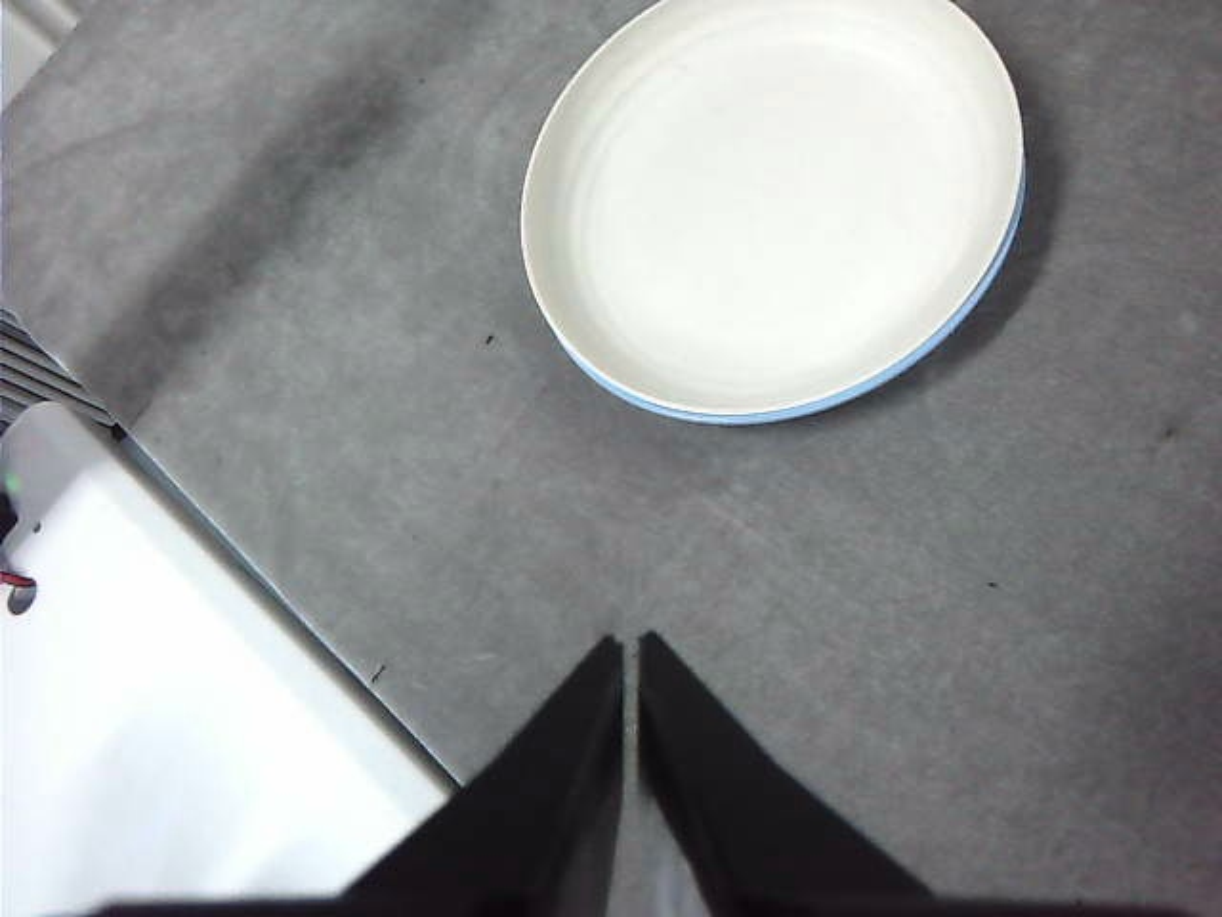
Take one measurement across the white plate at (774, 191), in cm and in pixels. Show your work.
Actual size ~ 20.2 cm
Edges: (522, 212), (1018, 212)
Size in the image = 1018 - 522 = 496 px
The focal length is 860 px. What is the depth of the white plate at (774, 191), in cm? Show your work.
Distance from the camera = focal length * actual size / size in the image = 860 * 20.2 / 496 = 35.0 cm
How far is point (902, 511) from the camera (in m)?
0.315
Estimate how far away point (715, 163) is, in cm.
38.9
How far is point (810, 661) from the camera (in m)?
0.308
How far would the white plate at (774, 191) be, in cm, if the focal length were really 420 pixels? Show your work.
Distance from the camera = focal length * actual size / size in the image = 420 * 20.2 / 496 = 17.1 cm
